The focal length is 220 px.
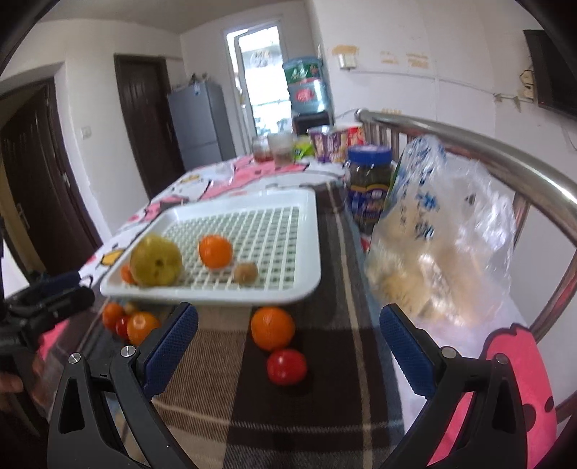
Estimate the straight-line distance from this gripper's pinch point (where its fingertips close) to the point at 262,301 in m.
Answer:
0.067

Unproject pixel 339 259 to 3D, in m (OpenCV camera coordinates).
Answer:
(0.067, 0.024, 0.271)

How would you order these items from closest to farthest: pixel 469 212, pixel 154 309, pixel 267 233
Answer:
pixel 469 212, pixel 154 309, pixel 267 233

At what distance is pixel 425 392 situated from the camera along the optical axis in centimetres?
5.3

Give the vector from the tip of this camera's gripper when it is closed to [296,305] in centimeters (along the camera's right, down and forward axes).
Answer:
(0.9, 3.0, 9.3)

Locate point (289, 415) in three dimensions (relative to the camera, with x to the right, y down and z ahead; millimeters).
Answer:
(2, 131, 128)

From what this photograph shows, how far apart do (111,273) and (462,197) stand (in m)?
0.434

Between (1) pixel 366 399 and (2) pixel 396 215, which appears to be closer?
(1) pixel 366 399

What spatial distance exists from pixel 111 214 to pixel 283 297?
6.111 ft

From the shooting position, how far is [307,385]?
0.488 ft

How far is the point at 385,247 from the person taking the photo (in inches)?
7.94

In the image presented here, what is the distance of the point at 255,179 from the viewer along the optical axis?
2.008ft

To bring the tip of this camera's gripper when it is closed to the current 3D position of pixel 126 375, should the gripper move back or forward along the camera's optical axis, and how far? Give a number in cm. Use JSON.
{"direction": "back", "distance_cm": 8.1}

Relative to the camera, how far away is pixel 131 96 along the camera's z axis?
1.408m

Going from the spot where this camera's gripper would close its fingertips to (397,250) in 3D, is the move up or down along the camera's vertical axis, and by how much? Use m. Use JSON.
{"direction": "up", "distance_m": 0.028}

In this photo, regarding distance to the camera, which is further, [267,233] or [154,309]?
[267,233]

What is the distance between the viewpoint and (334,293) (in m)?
0.228

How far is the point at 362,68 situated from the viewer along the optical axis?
2.915 ft

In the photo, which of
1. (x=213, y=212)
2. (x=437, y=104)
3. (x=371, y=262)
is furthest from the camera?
(x=437, y=104)

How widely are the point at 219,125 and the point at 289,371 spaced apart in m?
2.663

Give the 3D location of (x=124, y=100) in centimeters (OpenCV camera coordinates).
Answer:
(-150.5, -130.7, 132.6)

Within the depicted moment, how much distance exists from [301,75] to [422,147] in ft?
4.195

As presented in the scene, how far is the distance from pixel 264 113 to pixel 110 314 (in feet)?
10.491

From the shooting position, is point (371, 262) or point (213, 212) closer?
point (371, 262)

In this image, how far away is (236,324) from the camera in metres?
0.211

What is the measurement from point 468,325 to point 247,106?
3.261m

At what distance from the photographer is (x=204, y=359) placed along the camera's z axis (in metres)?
0.178
